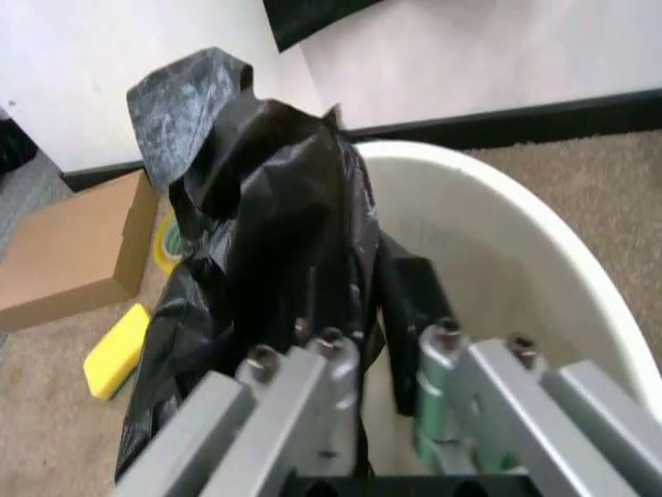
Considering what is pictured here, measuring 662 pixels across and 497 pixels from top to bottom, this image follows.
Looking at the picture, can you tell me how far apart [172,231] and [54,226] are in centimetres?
26.3

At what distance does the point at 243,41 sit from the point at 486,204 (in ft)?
1.361

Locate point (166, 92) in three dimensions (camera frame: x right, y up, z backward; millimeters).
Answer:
(-90, 67, -188)

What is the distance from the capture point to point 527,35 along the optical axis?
427 mm

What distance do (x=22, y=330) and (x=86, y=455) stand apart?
295mm

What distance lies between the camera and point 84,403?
20.89 inches

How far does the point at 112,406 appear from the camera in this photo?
517 millimetres

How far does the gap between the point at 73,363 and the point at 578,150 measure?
848 mm

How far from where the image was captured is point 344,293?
0.339ft

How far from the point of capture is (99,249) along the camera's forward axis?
0.600m

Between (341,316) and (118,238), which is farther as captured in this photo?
(118,238)

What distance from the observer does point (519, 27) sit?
1.384 feet

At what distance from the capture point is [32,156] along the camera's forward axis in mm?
949

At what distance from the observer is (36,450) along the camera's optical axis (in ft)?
1.686

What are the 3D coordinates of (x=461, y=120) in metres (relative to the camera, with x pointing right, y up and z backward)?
(0.209, 0.151, -0.518)

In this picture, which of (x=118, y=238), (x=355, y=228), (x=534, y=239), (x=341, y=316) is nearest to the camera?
(x=341, y=316)

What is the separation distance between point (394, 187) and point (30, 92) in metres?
0.734

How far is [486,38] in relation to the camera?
1.433 ft

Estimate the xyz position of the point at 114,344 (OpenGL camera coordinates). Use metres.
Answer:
(-0.339, -0.111, -0.533)

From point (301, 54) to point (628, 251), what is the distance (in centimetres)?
47.2

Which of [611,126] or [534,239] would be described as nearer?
[534,239]

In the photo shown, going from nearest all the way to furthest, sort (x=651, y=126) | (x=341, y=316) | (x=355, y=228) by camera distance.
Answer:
(x=341, y=316), (x=355, y=228), (x=651, y=126)

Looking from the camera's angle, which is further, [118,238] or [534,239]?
[118,238]
